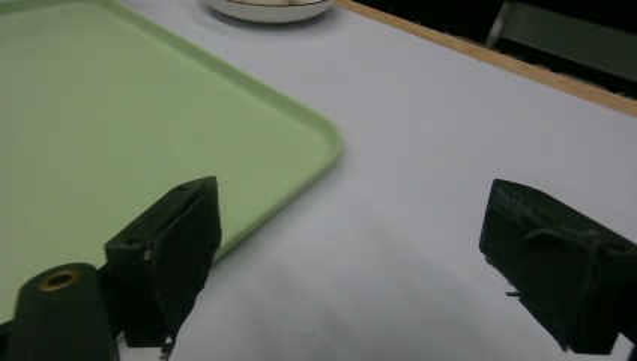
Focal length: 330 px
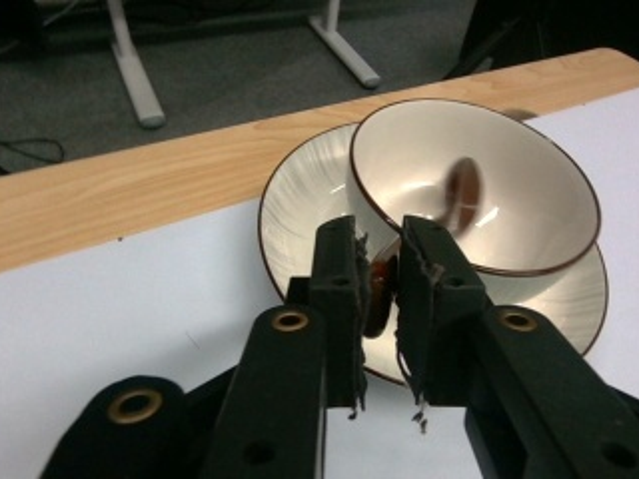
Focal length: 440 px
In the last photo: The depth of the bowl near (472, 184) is 9.0 inches.
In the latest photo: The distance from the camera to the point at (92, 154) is 47.3 inches.
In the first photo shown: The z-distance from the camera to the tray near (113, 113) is 9.5 inches.
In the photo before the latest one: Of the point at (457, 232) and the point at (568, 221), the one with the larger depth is the point at (457, 232).
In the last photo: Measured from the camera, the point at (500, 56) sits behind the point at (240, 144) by 40.0 inches.
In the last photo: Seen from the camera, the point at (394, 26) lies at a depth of 73.0 inches.
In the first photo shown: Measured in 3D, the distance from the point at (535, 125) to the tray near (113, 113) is 13.5 inches.
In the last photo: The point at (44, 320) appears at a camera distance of 8.1 inches.
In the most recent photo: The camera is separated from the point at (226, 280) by 9.0 inches.
